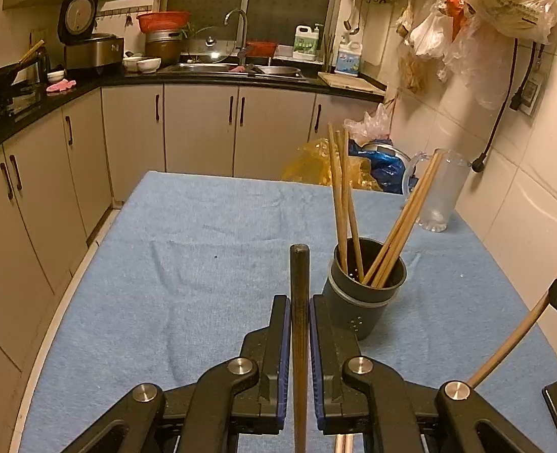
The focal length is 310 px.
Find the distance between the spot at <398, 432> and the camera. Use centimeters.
5.3 cm.
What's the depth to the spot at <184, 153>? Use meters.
1.519 m.
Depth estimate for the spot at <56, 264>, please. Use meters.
1.071 m.
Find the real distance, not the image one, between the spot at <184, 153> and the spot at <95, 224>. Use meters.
0.614 m.
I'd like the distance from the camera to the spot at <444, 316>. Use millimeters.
385 mm.
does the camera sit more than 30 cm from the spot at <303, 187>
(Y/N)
Y.
